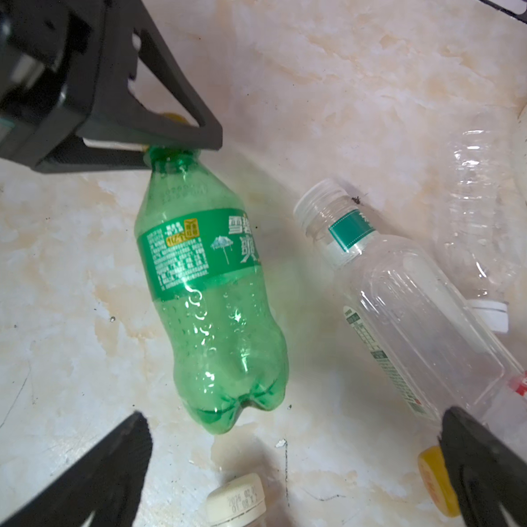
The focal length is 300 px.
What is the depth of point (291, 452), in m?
0.198
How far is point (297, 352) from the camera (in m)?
0.217
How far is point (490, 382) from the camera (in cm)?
16.5
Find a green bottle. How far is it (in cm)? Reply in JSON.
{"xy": [212, 302], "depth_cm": 13.7}
